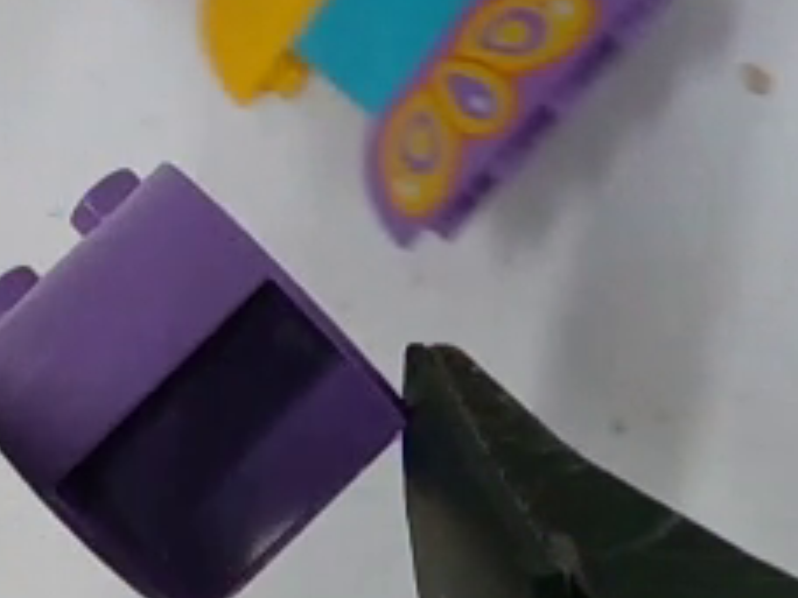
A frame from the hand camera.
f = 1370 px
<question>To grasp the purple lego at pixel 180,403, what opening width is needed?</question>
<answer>3.7 cm wide.</answer>
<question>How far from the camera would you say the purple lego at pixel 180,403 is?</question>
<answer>13.9 cm, roughly.</answer>
